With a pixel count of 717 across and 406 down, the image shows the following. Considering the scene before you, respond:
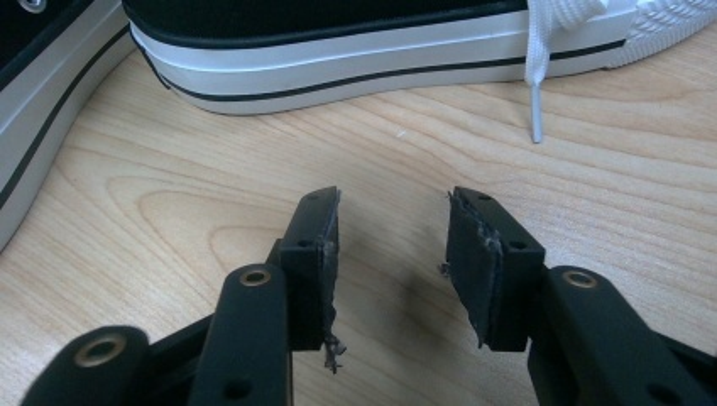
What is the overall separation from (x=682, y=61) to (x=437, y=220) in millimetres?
121

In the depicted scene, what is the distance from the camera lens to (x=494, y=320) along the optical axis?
0.07 m

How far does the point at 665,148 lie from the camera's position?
0.12 metres

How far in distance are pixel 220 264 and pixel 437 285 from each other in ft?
0.21

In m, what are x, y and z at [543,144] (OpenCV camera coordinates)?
(0.065, -0.021, 0.127)

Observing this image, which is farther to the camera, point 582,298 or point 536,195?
point 536,195

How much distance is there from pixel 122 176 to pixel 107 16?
6.1 centimetres

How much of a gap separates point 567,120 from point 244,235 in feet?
0.39

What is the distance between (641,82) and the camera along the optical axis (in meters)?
0.14

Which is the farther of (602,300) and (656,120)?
(656,120)

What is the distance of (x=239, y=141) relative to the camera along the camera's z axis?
0.432 ft

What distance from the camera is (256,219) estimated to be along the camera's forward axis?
0.388ft

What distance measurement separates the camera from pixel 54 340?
10.4cm

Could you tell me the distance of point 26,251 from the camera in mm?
116

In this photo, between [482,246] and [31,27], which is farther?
[31,27]

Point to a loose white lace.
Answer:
[535, 83]

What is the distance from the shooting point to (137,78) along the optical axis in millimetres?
146

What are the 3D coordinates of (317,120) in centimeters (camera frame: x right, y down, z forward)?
(-1.5, -3.0, 13.4)
